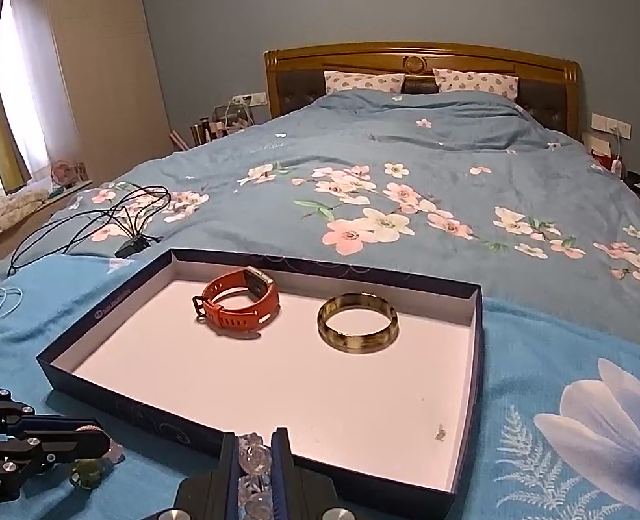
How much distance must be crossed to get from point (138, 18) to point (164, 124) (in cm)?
92.3

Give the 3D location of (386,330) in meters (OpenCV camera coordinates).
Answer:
(0.049, 0.050, 0.286)

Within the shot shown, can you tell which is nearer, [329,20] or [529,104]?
[529,104]

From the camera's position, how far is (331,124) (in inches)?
63.45

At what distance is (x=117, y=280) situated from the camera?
39.7cm

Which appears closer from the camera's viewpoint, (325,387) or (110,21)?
(325,387)

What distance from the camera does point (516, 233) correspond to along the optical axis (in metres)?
0.714

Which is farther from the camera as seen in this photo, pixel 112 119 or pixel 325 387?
pixel 112 119

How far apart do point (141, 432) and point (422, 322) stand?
0.735 feet

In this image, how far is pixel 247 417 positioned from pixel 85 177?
2.591m

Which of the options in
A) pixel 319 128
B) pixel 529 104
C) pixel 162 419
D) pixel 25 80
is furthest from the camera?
pixel 25 80

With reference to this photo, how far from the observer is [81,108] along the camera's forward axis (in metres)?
2.123

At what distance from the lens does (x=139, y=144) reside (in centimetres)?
263.4

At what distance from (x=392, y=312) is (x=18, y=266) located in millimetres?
908

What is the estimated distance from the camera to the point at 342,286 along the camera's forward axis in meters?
0.340

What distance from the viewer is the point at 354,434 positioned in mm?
216

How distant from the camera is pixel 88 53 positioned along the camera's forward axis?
2.077m

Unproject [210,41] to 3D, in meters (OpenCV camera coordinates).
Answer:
(-0.662, -1.562, 2.410)

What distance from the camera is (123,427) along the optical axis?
22.1cm

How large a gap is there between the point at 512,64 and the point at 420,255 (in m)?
1.846

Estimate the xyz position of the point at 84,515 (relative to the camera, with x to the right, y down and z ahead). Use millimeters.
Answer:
(-130, 140, 160)

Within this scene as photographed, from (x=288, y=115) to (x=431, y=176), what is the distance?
112.3cm

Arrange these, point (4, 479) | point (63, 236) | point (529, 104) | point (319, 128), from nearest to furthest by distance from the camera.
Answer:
point (4, 479)
point (63, 236)
point (319, 128)
point (529, 104)
